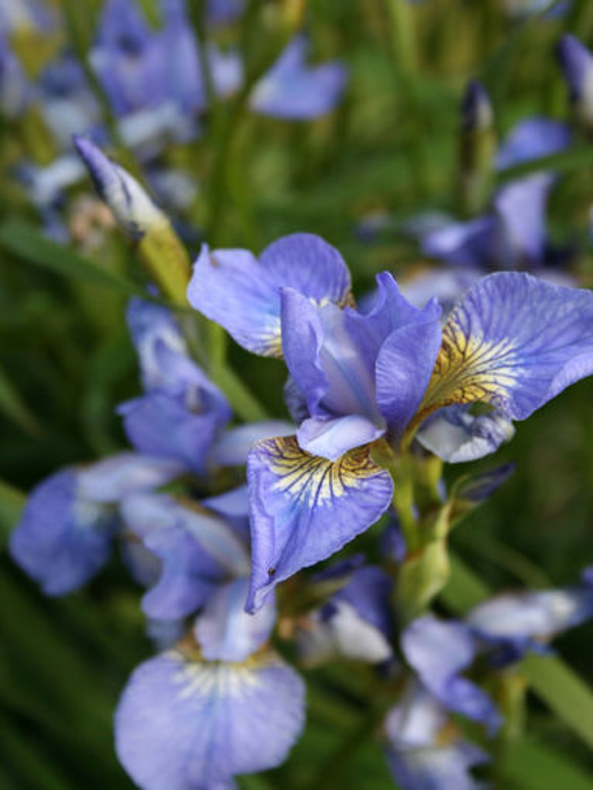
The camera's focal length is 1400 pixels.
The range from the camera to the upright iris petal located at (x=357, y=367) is 0.315 m.
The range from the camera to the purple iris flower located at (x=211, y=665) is 0.357 m.
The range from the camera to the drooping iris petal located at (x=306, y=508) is 0.287 m.
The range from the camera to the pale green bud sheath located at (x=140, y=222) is 0.342 m.
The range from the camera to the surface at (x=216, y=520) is 0.362 m.
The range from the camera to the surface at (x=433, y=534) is 0.321 m.
